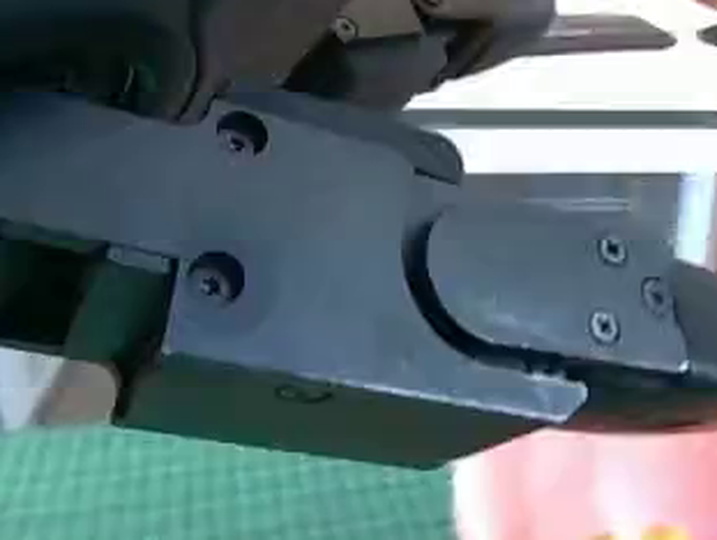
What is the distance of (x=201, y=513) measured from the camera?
0.410m

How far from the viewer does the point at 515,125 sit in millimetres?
1034

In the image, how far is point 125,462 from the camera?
445 millimetres

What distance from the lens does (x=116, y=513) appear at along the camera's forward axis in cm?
41.2

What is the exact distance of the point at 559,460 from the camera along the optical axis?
30.5cm

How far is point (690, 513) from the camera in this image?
320mm

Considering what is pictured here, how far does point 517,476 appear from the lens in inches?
11.47

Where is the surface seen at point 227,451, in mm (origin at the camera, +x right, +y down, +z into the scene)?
(-61, 85, 452)

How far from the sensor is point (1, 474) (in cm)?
43.8

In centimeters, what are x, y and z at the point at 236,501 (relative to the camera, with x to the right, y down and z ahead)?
(-5.2, 10.1, 41.7)

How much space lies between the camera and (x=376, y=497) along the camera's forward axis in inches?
16.41
